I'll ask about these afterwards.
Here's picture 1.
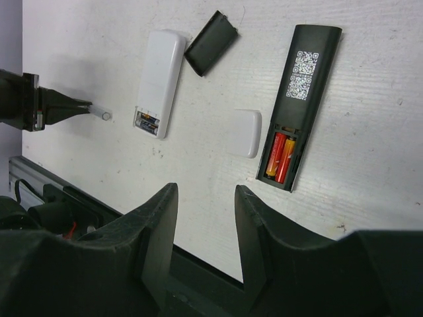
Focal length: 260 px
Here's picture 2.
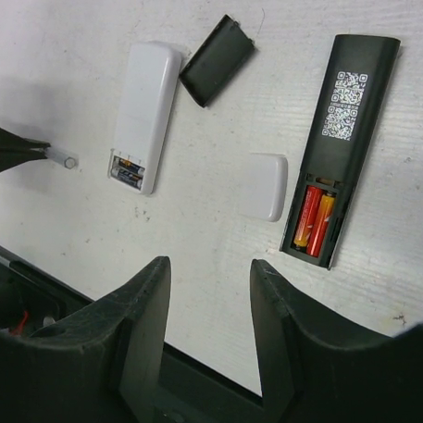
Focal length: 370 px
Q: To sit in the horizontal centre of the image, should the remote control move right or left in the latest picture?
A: Left.
